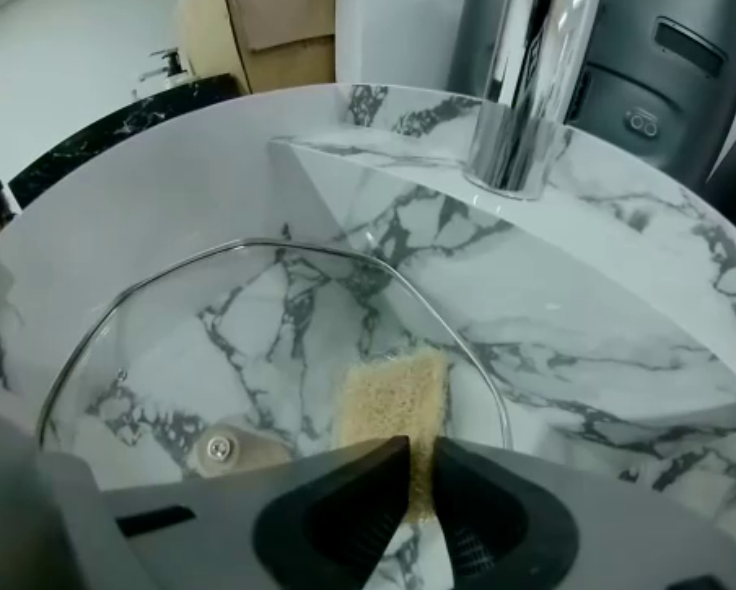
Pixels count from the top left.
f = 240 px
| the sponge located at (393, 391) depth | 11.5 cm. |
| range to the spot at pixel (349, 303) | 23.8 cm. |
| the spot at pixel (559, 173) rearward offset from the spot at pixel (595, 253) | 4.0 cm. |
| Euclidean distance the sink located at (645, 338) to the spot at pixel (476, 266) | 9.0 cm. |
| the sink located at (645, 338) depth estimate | 6.4 cm. |
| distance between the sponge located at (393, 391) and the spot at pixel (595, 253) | 11.6 cm. |
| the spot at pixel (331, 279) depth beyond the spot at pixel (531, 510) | 22.4 cm. |
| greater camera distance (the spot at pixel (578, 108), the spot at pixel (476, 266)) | The spot at pixel (578, 108). |
